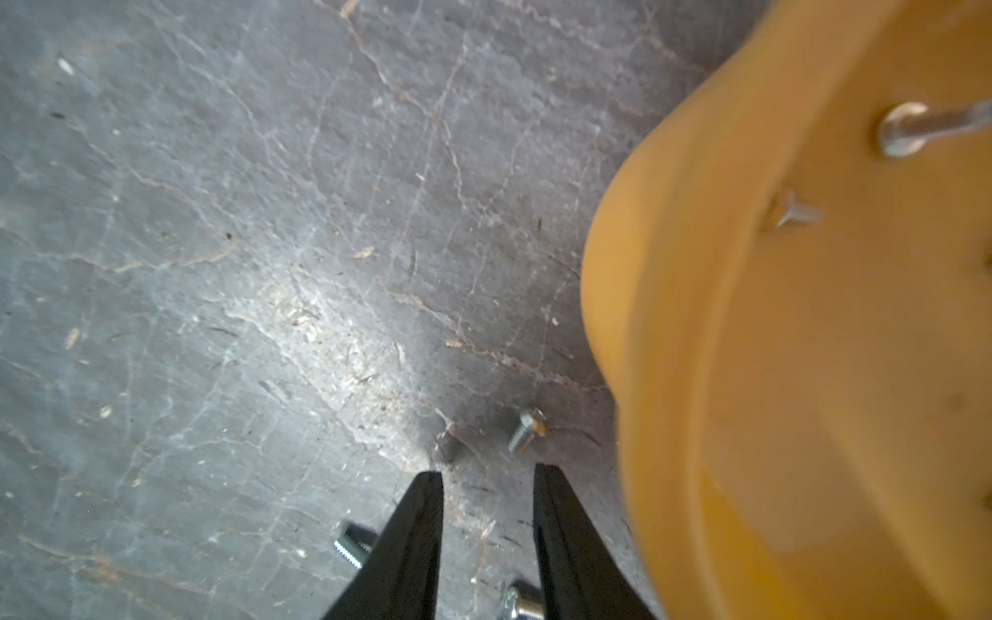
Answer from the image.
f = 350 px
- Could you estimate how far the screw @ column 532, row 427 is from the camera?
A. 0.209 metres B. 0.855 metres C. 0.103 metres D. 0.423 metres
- C
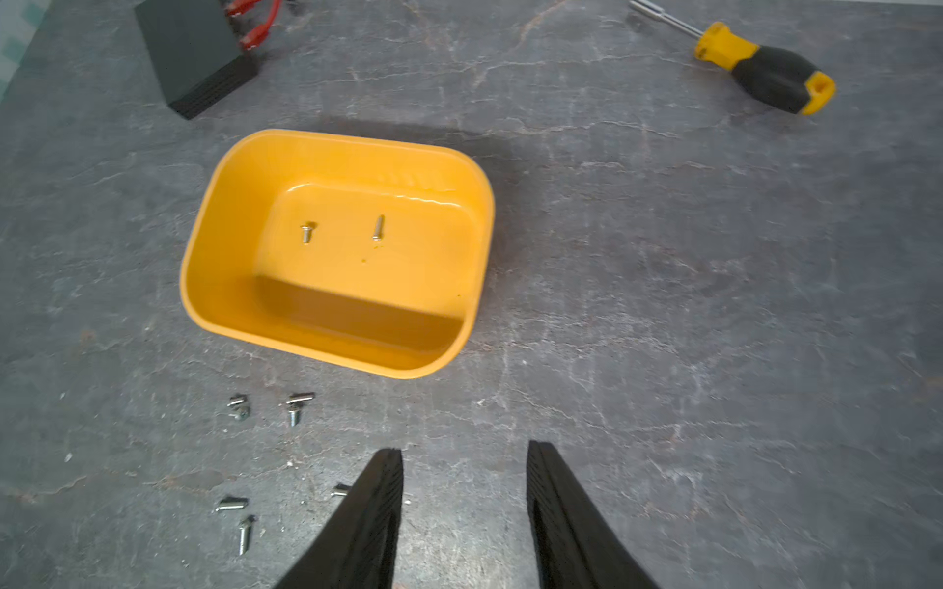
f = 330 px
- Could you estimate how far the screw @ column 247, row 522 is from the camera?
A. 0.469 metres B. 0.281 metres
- B
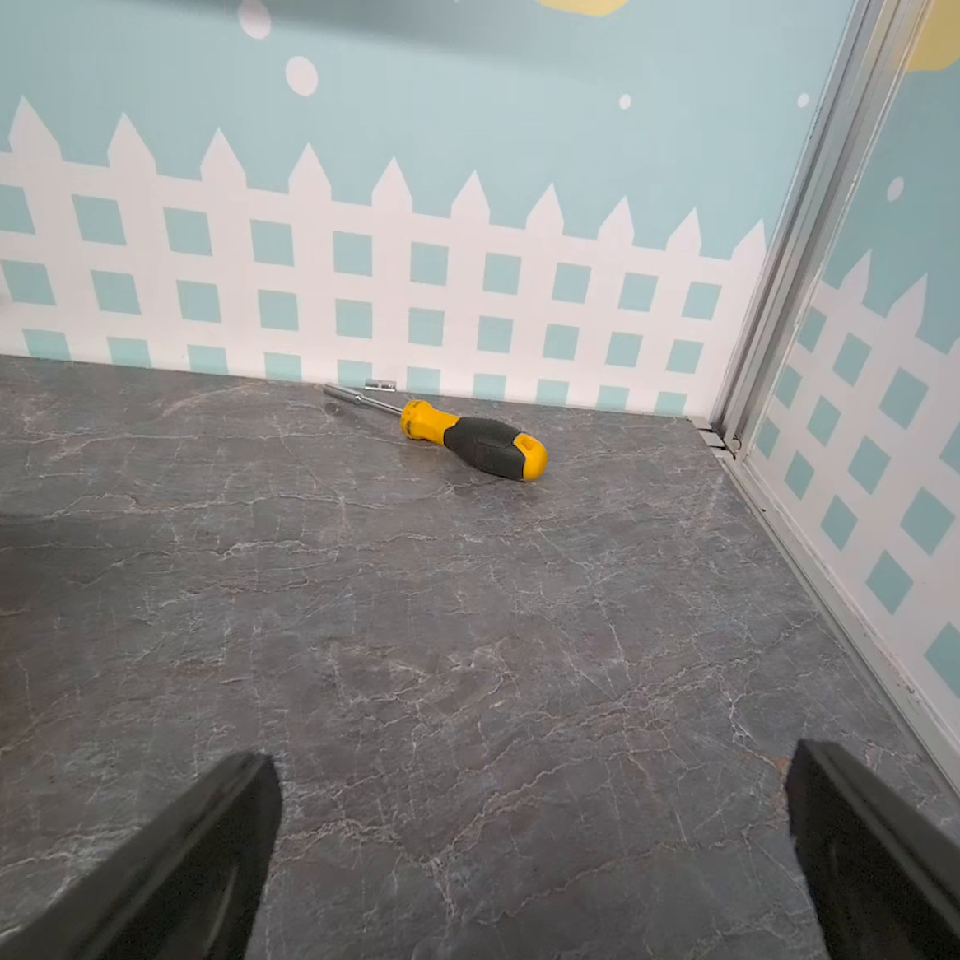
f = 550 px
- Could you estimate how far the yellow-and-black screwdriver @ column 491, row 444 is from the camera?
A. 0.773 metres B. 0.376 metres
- B
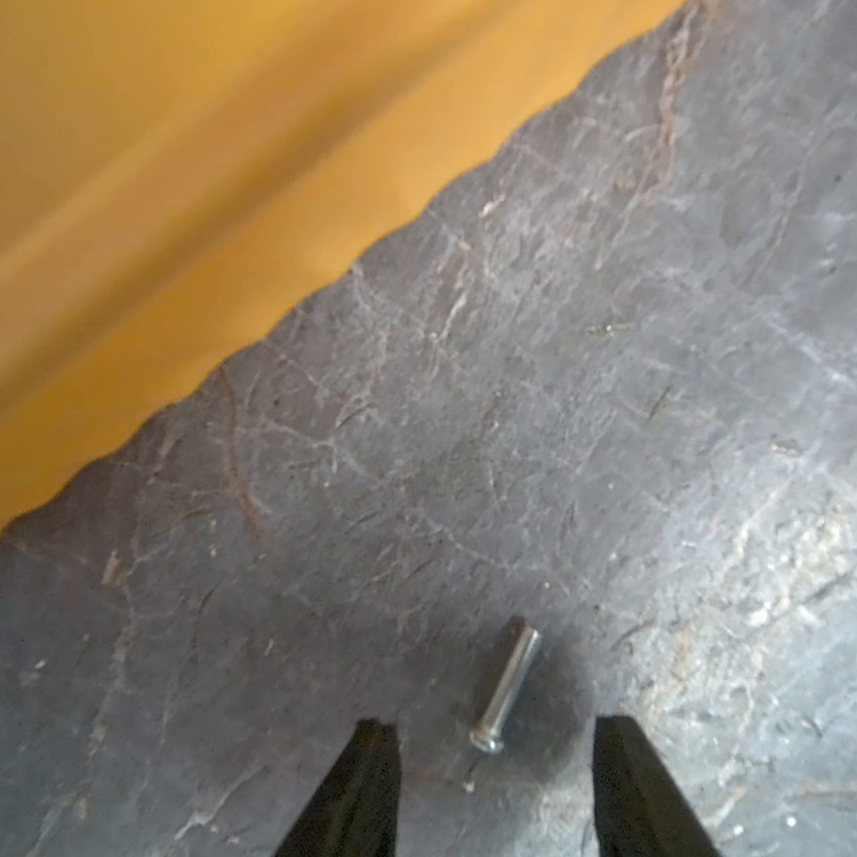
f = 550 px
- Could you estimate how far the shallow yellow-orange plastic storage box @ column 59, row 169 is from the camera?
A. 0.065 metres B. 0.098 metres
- B
